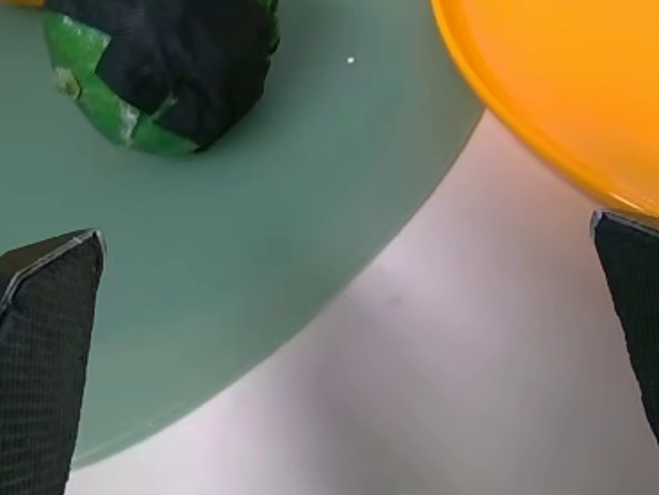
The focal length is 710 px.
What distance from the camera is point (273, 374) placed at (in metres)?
0.158

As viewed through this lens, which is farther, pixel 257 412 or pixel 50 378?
pixel 257 412

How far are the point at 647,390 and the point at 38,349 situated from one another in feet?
0.244

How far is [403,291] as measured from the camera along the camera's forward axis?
6.60 inches

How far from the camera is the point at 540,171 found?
182 mm

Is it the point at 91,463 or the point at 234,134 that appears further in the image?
the point at 234,134

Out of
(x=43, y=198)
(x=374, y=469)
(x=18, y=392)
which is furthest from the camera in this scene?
(x=43, y=198)

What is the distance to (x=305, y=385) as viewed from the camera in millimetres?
156

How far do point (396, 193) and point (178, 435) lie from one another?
0.079 m

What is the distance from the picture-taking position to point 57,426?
7.9 centimetres

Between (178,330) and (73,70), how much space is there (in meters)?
0.067

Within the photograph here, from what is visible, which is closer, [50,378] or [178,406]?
[50,378]

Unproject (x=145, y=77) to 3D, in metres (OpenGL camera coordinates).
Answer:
(-0.042, 0.039, -0.157)

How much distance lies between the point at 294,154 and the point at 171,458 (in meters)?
0.084

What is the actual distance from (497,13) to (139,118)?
11.0 cm

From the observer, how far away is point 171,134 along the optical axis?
17.2 cm

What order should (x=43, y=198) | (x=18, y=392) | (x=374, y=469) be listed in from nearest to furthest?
(x=18, y=392), (x=374, y=469), (x=43, y=198)

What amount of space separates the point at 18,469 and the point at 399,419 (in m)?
0.095

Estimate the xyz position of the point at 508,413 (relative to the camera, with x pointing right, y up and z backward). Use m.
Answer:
(0.036, -0.034, -0.149)

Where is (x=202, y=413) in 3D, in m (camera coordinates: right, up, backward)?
(-0.028, -0.036, -0.154)

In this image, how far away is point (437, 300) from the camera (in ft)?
0.542

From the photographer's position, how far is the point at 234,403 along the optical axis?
155 mm

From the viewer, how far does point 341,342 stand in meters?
0.161
